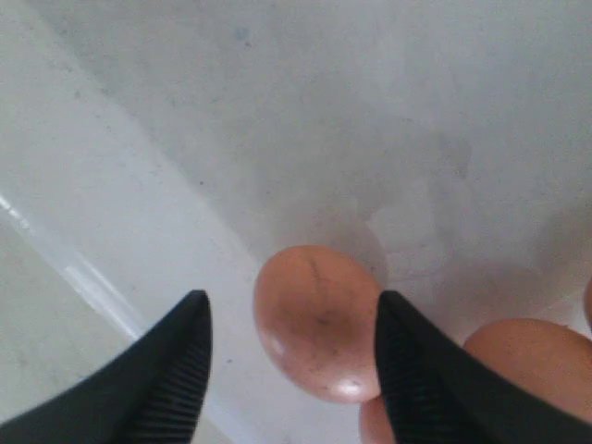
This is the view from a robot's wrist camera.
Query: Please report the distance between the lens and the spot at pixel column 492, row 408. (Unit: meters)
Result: ~0.072 meters
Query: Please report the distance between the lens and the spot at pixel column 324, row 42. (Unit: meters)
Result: ~0.149 meters
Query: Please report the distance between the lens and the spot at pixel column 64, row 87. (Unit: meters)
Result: ~0.160 meters
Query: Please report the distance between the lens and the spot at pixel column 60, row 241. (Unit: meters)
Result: ~0.182 meters
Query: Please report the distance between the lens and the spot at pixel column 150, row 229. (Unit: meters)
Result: ~0.178 meters
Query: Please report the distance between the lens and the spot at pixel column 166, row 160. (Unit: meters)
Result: ~0.167 meters
